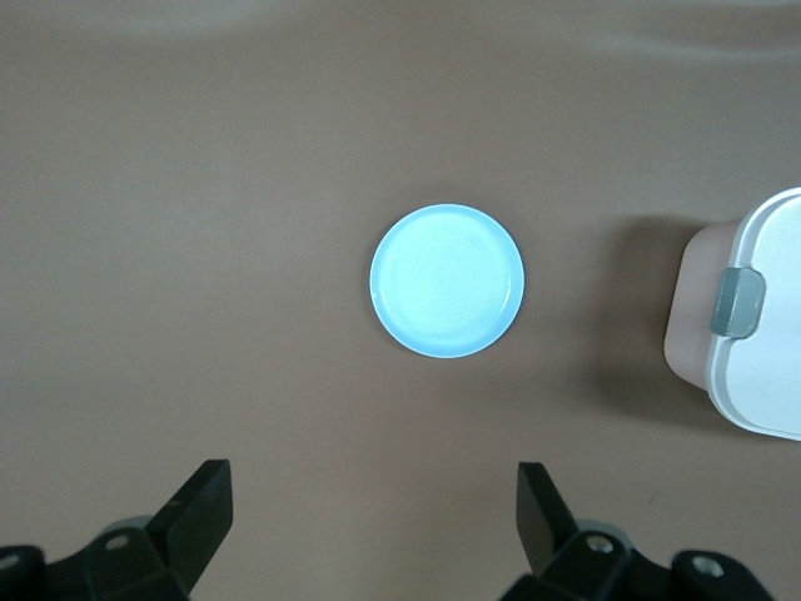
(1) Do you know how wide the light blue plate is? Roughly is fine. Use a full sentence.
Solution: Width-wise, the light blue plate comes in at 0.19 meters.
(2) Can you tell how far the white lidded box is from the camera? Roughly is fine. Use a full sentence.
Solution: The range from the camera to the white lidded box is 0.46 meters.
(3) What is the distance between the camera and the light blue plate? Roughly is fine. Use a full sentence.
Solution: The depth of the light blue plate is 0.60 meters.
